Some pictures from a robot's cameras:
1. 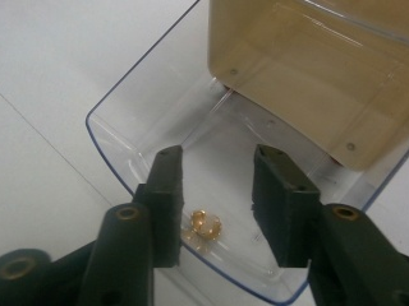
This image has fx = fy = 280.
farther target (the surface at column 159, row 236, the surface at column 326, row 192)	the surface at column 326, row 192
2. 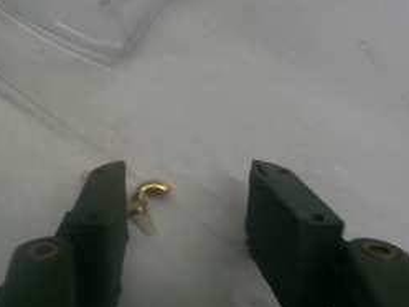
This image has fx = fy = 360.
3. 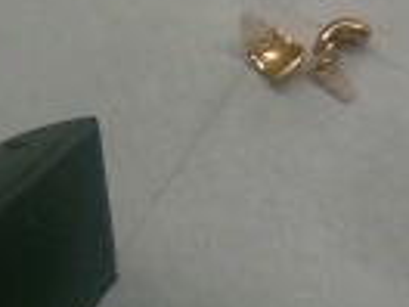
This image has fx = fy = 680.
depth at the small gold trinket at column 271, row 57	0.146 metres
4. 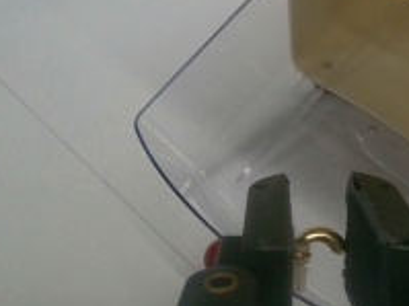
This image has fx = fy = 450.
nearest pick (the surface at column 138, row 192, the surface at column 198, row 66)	the surface at column 138, row 192
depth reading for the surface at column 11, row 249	0.243 metres
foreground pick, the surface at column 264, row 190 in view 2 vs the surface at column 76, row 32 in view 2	the surface at column 264, row 190 in view 2
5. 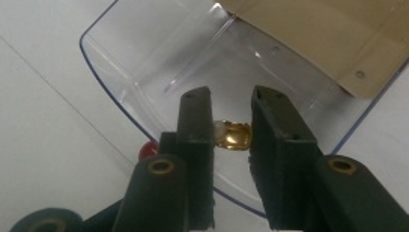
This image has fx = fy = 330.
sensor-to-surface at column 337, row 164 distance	0.074 metres
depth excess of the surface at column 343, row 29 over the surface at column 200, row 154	0.125 metres
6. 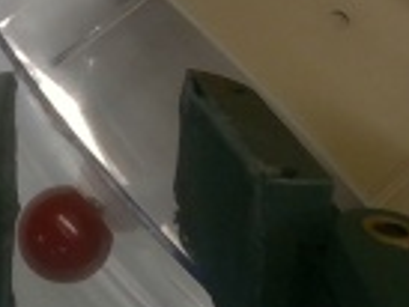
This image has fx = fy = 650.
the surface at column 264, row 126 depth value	0.091 metres
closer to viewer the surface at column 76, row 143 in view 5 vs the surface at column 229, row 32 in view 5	the surface at column 76, row 143 in view 5
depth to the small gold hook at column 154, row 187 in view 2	0.113 metres
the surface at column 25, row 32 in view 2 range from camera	0.125 metres
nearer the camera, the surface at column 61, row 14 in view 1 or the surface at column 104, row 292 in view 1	the surface at column 104, row 292 in view 1
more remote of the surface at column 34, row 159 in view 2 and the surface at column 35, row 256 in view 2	the surface at column 34, row 159 in view 2
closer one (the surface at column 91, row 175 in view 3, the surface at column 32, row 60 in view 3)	the surface at column 91, row 175 in view 3
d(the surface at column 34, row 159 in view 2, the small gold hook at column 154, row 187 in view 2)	0.041 metres
